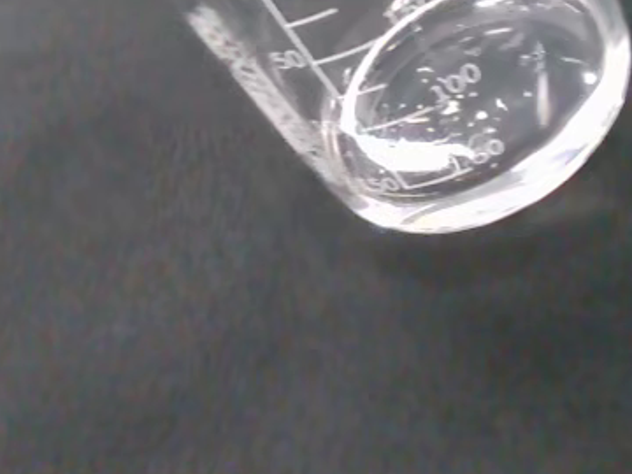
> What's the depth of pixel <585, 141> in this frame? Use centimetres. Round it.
19 cm
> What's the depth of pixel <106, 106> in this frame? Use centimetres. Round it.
28 cm
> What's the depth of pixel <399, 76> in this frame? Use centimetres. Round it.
17 cm
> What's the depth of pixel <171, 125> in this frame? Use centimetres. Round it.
26 cm
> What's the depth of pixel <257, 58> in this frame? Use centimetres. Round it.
17 cm
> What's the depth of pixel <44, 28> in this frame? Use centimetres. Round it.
32 cm
